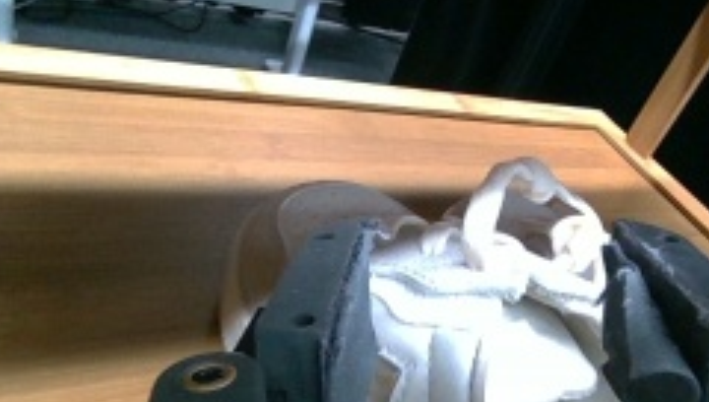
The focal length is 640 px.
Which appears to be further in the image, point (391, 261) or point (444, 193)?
point (444, 193)

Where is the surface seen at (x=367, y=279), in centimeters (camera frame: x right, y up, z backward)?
(0.2, -1.2, -10.1)

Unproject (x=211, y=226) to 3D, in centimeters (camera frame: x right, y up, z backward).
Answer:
(-4.8, -0.9, -22.8)

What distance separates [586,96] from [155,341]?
1.432 metres

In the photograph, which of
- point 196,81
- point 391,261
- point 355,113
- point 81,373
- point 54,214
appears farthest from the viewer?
point 355,113

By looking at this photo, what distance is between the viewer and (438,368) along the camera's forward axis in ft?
0.339

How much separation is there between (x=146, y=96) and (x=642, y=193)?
268 mm

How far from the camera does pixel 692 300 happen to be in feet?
0.246

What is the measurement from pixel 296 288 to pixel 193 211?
15.2cm

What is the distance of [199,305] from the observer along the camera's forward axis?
0.648 ft

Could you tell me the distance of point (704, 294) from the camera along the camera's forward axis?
0.249 ft

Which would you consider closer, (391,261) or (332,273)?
(332,273)

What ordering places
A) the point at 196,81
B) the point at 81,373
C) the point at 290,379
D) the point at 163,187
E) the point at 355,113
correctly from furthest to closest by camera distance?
the point at 355,113, the point at 196,81, the point at 163,187, the point at 81,373, the point at 290,379

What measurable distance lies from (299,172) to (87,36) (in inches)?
72.07

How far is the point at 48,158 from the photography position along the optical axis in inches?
9.03

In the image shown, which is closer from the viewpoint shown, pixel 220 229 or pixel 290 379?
pixel 290 379

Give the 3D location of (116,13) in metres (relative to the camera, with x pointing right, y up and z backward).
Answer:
(-0.701, 0.557, -2.058)

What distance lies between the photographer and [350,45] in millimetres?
2458

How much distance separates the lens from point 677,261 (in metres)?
0.087

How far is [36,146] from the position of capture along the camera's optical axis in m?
0.232

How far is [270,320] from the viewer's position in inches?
3.08

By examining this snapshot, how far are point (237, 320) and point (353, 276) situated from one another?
9.8cm

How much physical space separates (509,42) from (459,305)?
1541 millimetres
